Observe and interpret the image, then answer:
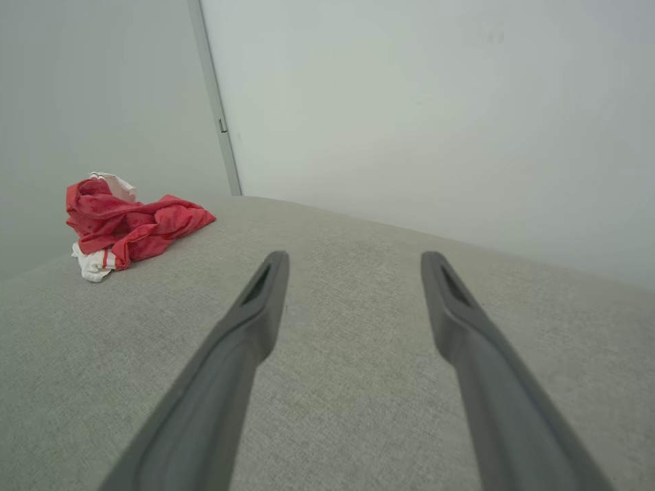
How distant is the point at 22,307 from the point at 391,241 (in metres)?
0.44

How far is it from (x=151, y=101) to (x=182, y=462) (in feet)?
2.77

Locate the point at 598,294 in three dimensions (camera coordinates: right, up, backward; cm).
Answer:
(27.0, -5.0, -30.9)

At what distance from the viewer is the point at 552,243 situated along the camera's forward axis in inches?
19.63

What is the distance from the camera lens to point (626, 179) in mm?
409

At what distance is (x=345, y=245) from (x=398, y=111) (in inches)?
12.01

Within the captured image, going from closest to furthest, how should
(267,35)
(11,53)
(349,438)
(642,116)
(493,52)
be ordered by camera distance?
1. (349,438)
2. (642,116)
3. (493,52)
4. (11,53)
5. (267,35)

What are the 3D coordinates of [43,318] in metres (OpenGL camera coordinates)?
(-0.297, -0.076, -0.357)

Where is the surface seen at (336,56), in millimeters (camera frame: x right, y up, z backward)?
(16, 357, -622)

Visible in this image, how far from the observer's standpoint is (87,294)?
1.251ft

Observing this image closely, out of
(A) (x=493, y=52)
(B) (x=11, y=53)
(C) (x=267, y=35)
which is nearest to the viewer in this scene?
(A) (x=493, y=52)

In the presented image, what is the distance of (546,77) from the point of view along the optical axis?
428 mm

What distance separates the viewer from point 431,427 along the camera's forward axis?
20.3 cm

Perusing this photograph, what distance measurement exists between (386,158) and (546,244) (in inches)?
12.47

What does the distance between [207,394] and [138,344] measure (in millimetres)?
280

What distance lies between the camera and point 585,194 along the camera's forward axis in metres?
0.45

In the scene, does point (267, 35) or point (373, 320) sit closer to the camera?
point (373, 320)

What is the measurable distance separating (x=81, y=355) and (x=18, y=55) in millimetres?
577

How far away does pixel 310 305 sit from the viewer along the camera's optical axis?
1.046 feet

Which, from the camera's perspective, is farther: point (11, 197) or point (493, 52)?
point (11, 197)

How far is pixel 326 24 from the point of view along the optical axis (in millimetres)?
609

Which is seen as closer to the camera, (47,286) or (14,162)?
(47,286)

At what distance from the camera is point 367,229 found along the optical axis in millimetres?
484
